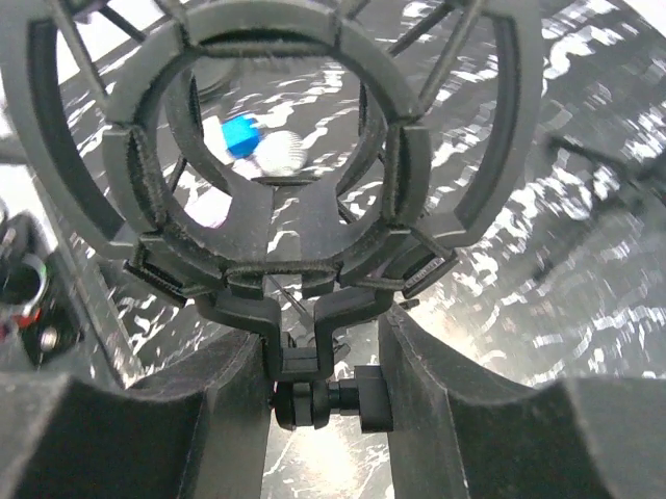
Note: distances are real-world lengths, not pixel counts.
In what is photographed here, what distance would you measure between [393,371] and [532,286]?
364 mm

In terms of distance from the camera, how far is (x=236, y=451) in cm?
8.0

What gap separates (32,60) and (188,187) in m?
0.46

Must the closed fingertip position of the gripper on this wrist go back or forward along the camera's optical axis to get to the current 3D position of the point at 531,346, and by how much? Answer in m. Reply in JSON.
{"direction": "forward", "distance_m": 0.259}

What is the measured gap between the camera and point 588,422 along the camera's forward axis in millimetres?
34

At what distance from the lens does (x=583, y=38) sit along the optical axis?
1.545ft

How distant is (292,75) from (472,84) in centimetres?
22.1

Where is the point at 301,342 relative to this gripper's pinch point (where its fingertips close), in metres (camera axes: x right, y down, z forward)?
(-0.033, 0.075, 0.286)

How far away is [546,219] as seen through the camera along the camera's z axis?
17.03 inches

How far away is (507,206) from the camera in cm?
44.2

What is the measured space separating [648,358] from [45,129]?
0.49 meters

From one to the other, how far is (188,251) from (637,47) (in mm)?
578

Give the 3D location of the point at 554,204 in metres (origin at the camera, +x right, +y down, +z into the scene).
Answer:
(0.237, -0.053, 0.435)

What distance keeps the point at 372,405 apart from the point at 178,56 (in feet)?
0.33

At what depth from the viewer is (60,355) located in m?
0.48

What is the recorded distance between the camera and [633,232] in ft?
1.37

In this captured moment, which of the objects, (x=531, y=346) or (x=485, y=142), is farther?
(x=485, y=142)

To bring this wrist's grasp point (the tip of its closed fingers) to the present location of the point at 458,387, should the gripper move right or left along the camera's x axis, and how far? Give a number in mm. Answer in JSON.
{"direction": "right", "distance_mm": 23}

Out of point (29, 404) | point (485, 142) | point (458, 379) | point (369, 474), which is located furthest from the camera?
point (485, 142)

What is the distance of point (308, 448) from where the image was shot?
1.371 ft

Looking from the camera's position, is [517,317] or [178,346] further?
[178,346]

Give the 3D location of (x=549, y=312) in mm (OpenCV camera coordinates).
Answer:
(220, 60, 412)

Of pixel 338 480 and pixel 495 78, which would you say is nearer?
pixel 338 480

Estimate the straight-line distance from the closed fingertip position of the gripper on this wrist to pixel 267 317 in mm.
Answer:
44

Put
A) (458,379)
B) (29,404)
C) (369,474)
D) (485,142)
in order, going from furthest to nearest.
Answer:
(485,142)
(369,474)
(458,379)
(29,404)

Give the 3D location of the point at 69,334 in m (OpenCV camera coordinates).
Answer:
(-0.319, 0.097, 0.487)

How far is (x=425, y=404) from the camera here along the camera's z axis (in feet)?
0.24
